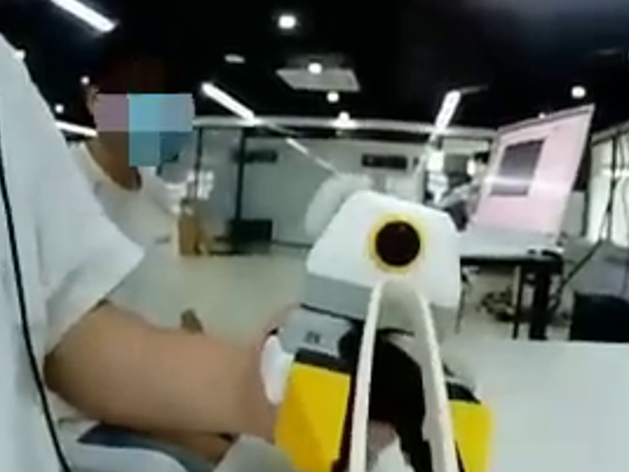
Please tell me whether pixel column 45, row 290 or pixel column 102, row 456 is farther from the camera. Return JSON. Answer: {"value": "pixel column 102, row 456"}
Please tell me whether pixel column 609, row 442 or pixel column 463, row 160 is farther from the camera. Return JSON. Answer: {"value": "pixel column 463, row 160"}
Please tell me whether pixel column 379, row 106 or pixel column 606, row 318 is farther from the camera. Return JSON. Answer: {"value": "pixel column 379, row 106"}
How far does the camera sit from pixel column 350, row 123? Give it in feet. Return JSON. Answer: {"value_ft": 16.7}
What's the 3D distance pixel column 609, row 442 to pixel column 463, row 160? Give it in feet. Return JSON. Answer: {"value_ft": 15.8}
Could you work out the distance between pixel column 102, row 456 and pixel column 379, row 106? Give it in feet. Return JSON. Answer: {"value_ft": 16.2}
How far from pixel column 350, row 123 is pixel column 606, row 318? Give it in feet. Return JSON. Answer: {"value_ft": 11.6}
